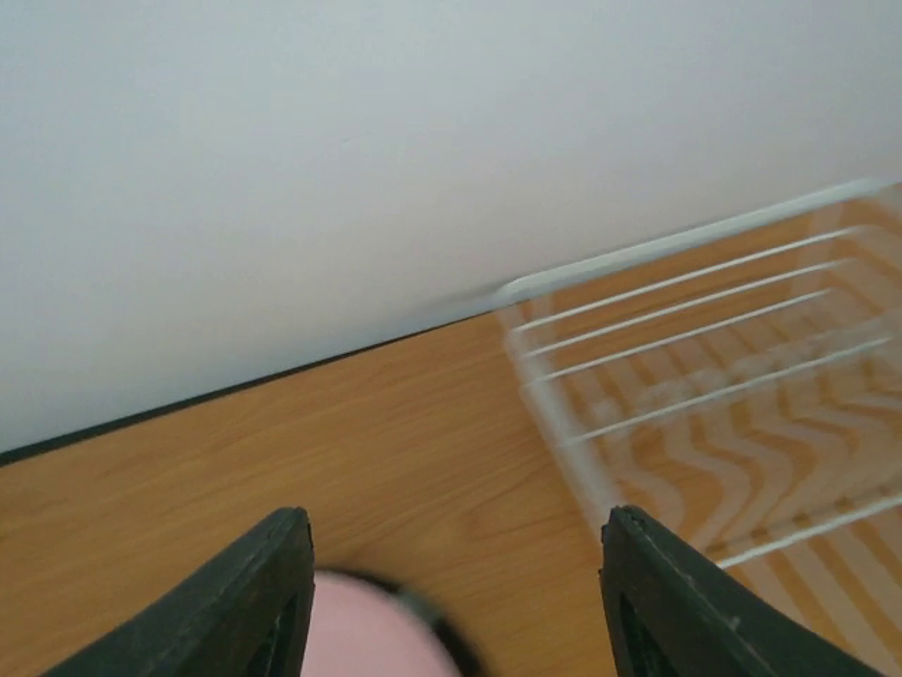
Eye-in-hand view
> Does the TCP fall short of the rack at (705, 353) after 100 millimetres along its heading?
Yes
> Estimate how far the rack sits to the left or right of the gripper tips.
211 millimetres to the right.
